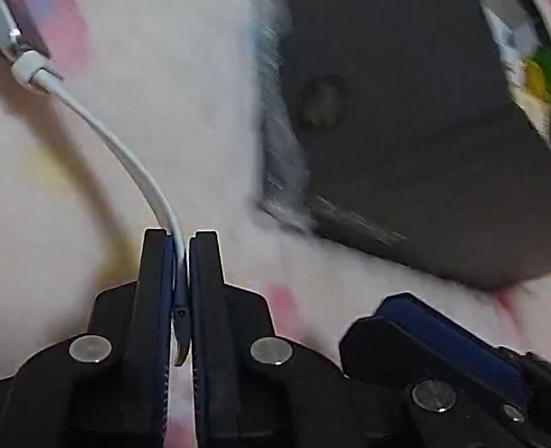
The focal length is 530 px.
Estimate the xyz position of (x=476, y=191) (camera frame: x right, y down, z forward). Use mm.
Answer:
(84, -10, 208)

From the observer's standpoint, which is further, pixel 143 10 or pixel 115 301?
pixel 143 10

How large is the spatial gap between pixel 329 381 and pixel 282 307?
12.7 cm

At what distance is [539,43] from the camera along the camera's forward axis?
0.43 m

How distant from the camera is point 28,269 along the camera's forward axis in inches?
4.94

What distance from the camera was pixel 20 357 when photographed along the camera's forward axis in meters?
0.12

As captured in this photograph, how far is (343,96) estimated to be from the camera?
0.20m

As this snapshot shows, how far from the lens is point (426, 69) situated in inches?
6.88

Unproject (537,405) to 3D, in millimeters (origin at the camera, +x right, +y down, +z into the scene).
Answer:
(89, 64, 154)

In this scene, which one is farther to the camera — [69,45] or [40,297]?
[69,45]

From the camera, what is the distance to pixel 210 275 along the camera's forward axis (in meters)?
0.10

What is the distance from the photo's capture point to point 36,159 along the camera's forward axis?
0.13 meters

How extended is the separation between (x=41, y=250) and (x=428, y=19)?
0.498 ft

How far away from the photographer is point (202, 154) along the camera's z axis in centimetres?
18.3

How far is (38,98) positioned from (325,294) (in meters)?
0.14

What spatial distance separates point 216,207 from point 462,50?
0.333 ft

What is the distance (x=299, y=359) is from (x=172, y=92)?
123 mm

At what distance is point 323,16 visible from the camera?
215 millimetres

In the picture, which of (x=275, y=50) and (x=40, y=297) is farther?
(x=275, y=50)

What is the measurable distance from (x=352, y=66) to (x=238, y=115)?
49mm

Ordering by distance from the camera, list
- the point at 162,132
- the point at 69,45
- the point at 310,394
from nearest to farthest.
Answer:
1. the point at 310,394
2. the point at 69,45
3. the point at 162,132

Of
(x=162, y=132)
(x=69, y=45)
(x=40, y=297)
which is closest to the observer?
(x=40, y=297)

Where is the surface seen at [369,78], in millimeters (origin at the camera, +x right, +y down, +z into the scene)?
(37, -53, 192)
